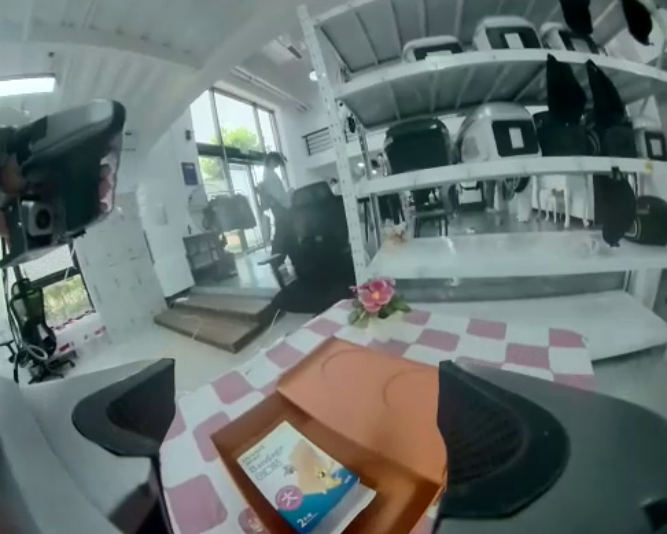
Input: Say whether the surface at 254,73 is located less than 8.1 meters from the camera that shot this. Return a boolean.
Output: true
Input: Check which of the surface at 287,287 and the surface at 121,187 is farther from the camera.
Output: the surface at 121,187
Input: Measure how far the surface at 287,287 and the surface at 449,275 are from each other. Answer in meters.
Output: 1.04 meters
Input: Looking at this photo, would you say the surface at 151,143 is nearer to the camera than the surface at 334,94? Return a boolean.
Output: false
